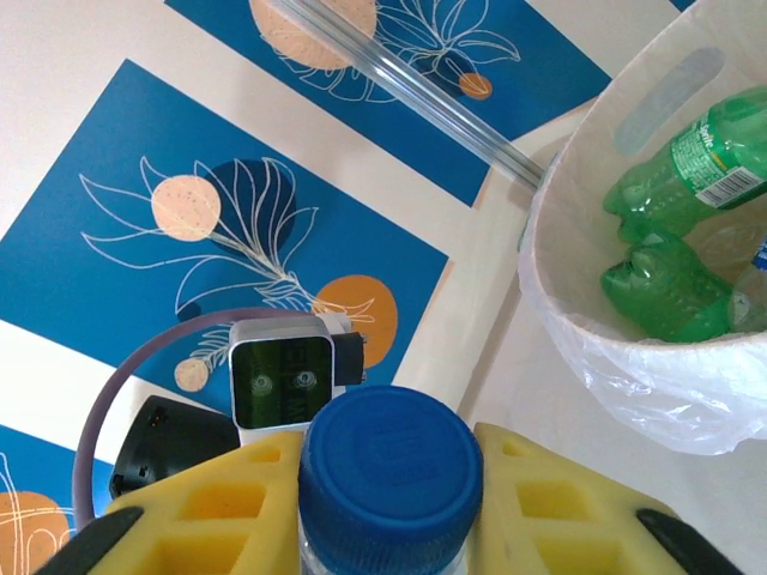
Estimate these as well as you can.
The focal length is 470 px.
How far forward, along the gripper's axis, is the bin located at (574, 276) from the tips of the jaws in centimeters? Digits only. 23.0
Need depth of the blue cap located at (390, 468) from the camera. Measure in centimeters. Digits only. 7.5
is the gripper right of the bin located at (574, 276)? no
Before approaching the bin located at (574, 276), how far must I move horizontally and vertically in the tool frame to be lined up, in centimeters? right by 13.2, then down by 6.8
